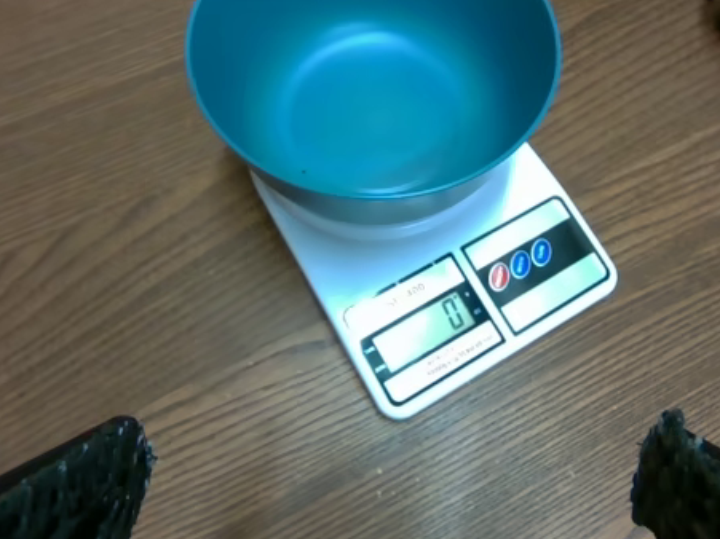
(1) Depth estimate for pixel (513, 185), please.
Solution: about 29 centimetres
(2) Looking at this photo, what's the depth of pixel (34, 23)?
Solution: about 37 centimetres
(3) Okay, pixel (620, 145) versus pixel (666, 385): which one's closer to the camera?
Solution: pixel (666, 385)
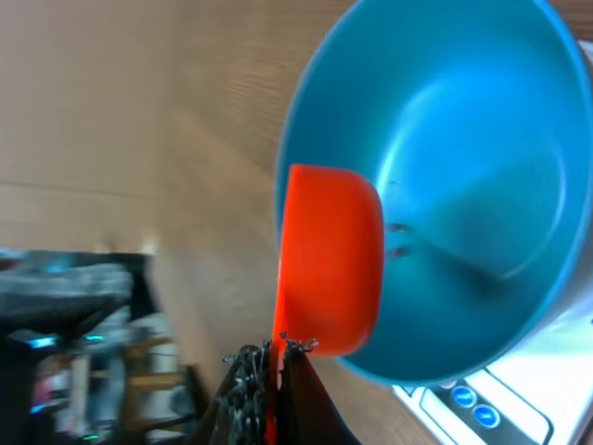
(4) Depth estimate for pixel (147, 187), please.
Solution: about 94 centimetres
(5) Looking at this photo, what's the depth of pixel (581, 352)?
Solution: about 17 centimetres
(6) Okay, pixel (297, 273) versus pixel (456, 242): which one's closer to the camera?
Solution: pixel (297, 273)
